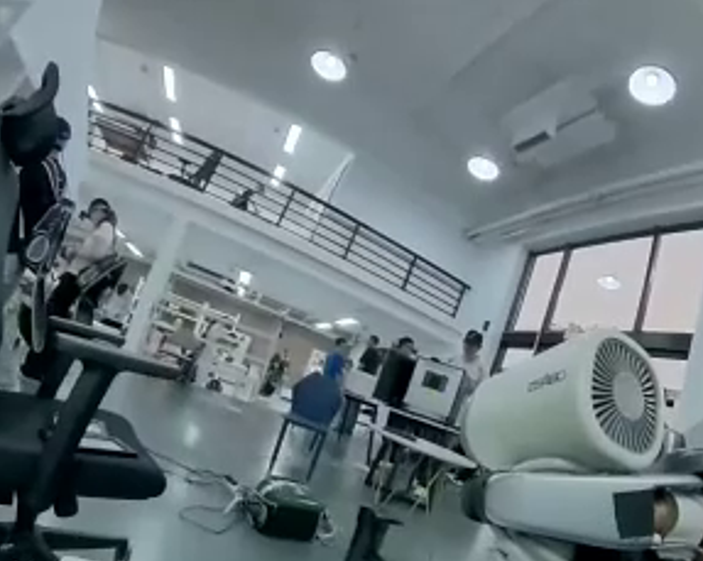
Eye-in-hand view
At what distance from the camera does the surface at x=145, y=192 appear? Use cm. 530.9 centimetres
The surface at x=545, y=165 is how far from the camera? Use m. 5.523 metres
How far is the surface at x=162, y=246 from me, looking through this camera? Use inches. 211.2 inches
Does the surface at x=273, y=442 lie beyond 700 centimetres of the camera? no
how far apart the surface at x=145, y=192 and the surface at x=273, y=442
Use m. 4.094 metres
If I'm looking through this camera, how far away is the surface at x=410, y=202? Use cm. 683.1 centimetres
